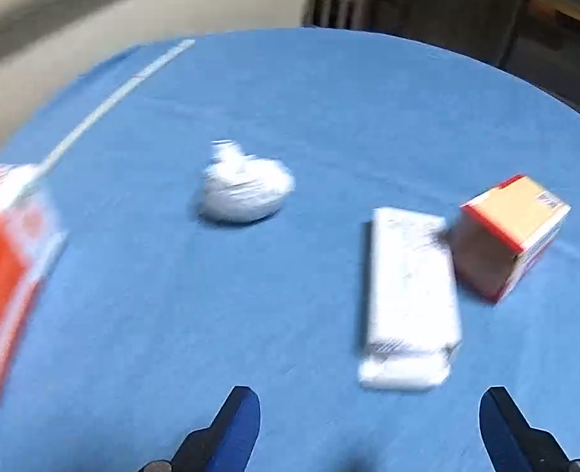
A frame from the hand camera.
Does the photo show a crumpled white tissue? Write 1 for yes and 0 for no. 1
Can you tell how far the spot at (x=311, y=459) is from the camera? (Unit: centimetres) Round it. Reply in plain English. I'd estimate 16 cm.
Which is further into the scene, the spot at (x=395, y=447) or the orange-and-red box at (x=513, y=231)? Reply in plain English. The orange-and-red box at (x=513, y=231) is the farther one.
